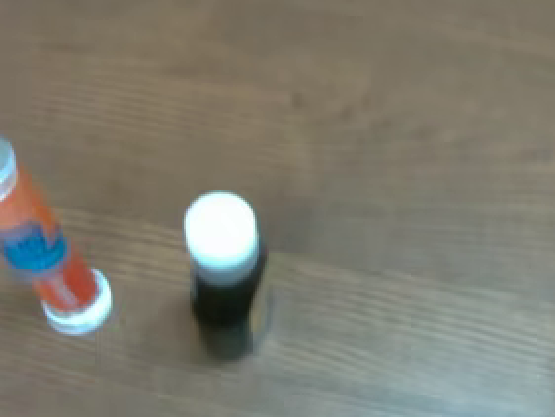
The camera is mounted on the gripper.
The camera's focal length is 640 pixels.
Is the gap between the camera and point x=415, y=52 smaller than 20 centimeters? (Y/N) Answer: N
From this vantage point, how far off is point x=180, y=313? Roughly is fine. Answer: About 38 centimeters from the camera.
Camera-to-point x=192, y=398 range? Roughly is fine. Answer: Its depth is about 36 centimeters.
